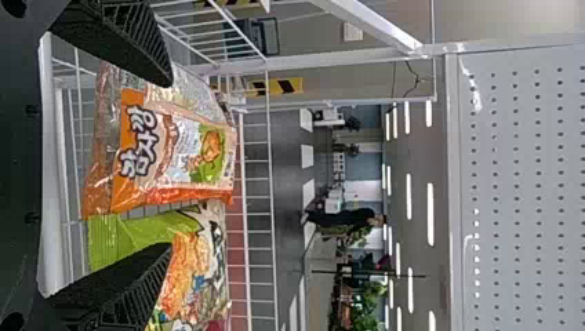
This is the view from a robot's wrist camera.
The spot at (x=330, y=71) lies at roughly 2.046 m from the camera.
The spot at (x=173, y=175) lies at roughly 0.288 m from the camera.
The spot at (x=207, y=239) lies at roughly 0.340 m from the camera.
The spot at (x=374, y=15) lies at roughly 0.304 m from the camera.
